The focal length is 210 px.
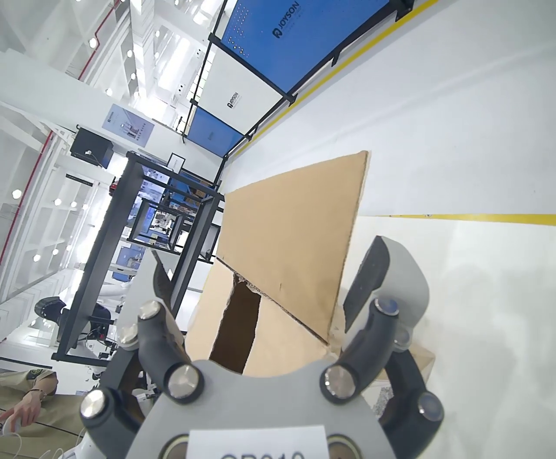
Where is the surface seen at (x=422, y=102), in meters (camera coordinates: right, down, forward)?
(0.806, -0.687, 1.003)

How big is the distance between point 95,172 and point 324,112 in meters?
4.633

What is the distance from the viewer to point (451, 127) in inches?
33.08

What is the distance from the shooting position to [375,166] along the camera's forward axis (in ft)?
3.724

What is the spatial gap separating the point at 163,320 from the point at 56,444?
111.1 centimetres

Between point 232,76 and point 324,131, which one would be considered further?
point 232,76

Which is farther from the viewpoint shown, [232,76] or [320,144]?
[232,76]

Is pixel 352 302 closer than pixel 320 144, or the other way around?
pixel 352 302

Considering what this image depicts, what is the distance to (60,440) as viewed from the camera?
25.27 inches

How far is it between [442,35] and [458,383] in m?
1.711

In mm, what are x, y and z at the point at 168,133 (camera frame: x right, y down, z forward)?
(-1782, -1768, 3624)

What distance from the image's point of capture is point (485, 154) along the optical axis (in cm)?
69.6

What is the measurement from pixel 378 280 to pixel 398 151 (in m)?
1.231

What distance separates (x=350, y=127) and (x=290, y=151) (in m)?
0.793

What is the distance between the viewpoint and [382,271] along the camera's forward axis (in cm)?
8.0

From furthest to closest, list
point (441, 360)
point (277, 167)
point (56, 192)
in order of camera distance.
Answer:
point (56, 192)
point (277, 167)
point (441, 360)

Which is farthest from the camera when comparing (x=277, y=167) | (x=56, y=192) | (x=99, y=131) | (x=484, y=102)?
(x=56, y=192)

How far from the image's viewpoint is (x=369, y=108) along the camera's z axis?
4.389 ft

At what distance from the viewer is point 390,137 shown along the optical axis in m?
1.115

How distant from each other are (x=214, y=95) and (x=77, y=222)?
4117mm

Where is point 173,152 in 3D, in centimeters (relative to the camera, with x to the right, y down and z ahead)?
(-168.9, -142.8, 366.2)

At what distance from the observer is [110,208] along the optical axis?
0.721 m

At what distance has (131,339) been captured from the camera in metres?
0.075
